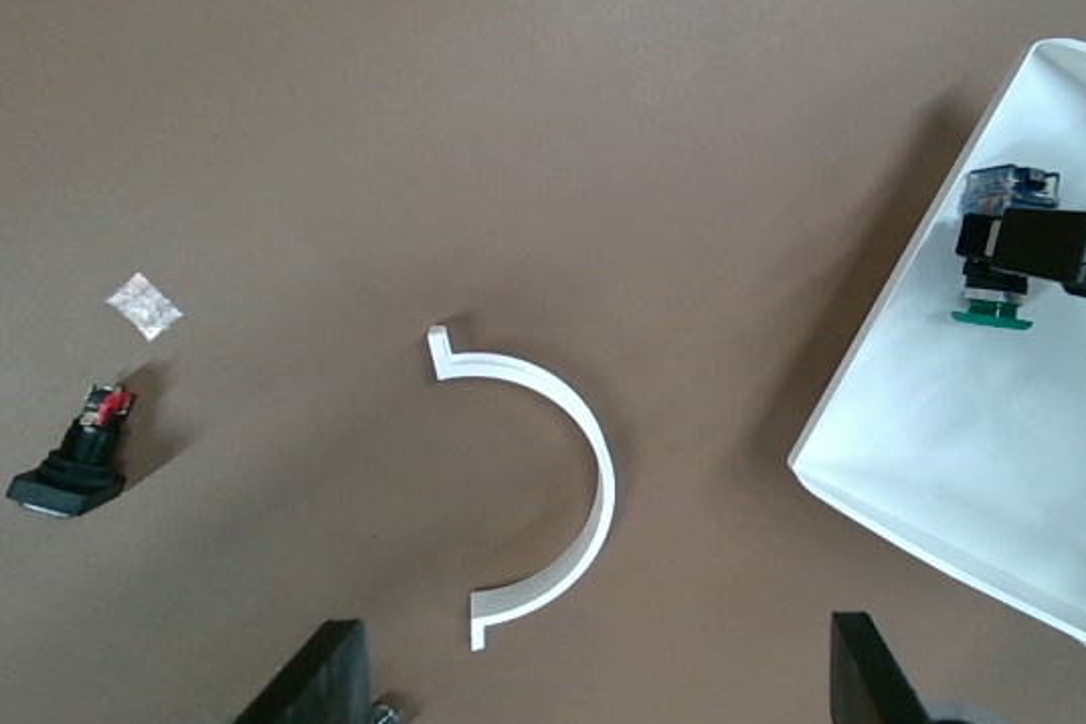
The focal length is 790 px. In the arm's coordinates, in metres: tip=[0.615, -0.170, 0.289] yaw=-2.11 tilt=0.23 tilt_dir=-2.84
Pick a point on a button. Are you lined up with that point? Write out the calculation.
Button: pixel (996, 284)
Spot straight below the gripper: (546, 327)
Error right in the image ≈ 0.212 m
Error up in the image ≈ 0.031 m
Image right, in the arm's axes = (cos(yaw), sin(yaw)) = (cos(-2.11), sin(-2.11)) = (-0.513, -0.858)
Image up, in the arm's axes = (-sin(yaw), cos(yaw)) = (0.858, -0.513)
Move = error right * image right + error up * image up = 0.212 * (-0.513, -0.858) + 0.031 * (0.858, -0.513) = (-0.082, -0.198) m
New position = tip + move = (0.615, -0.170) + (-0.082, -0.198) = (0.533, -0.368) m
Length of the move = sqrt((-0.082)^2 + (-0.198)^2) = 0.214 m
Lined up (within 0.02 m)? 0.214 >= 0.02, so no
